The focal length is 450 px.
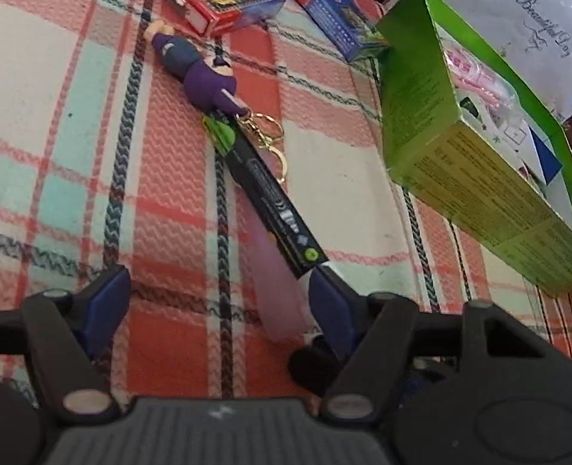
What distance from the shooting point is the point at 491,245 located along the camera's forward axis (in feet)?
1.138

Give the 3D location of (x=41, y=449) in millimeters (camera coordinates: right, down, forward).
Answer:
(-32, 32, 50)

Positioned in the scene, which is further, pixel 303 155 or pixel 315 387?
pixel 303 155

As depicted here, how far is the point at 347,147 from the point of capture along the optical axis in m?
0.283

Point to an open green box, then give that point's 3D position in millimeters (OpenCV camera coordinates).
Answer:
(483, 150), at (129, -48, 265)

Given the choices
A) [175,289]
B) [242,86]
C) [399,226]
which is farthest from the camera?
[399,226]

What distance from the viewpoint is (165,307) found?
16.9 cm

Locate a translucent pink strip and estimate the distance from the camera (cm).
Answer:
(277, 281), 19.2 cm

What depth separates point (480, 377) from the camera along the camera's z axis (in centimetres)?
7.1

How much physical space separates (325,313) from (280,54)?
0.699ft

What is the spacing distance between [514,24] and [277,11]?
414 mm

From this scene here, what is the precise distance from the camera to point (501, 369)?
0.072 meters

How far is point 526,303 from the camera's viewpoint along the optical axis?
0.360m

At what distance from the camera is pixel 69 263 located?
151 millimetres

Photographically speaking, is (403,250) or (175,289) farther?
(403,250)

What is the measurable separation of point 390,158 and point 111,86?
0.187 meters

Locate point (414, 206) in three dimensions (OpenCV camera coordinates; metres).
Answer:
(0.091, -0.016, 0.305)

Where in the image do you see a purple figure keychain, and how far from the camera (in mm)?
[197,69], 205 mm

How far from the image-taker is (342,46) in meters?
0.333

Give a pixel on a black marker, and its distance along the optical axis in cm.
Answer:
[270,198], 19.5 cm

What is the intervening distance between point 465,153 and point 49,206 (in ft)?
0.789
